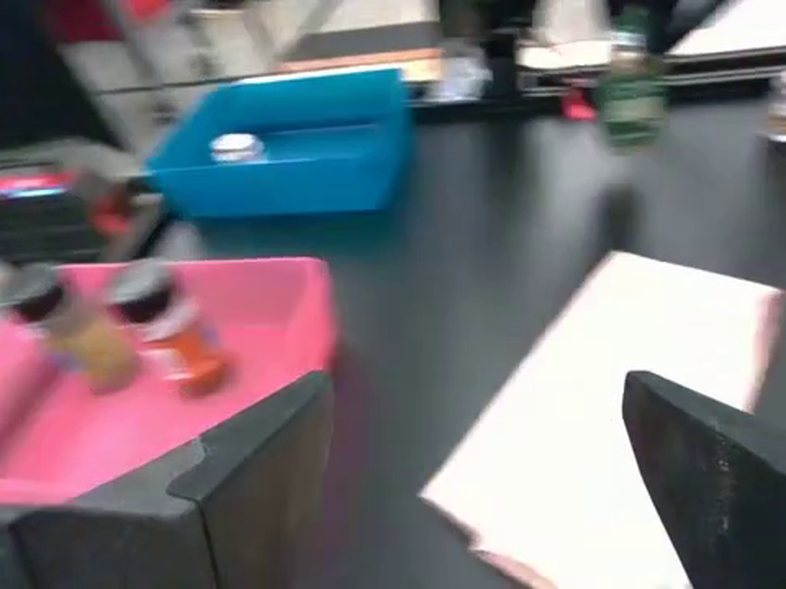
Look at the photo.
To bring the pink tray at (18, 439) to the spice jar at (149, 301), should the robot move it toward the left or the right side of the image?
right
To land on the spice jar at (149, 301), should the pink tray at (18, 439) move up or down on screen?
up
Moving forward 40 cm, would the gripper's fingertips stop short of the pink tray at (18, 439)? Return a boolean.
false
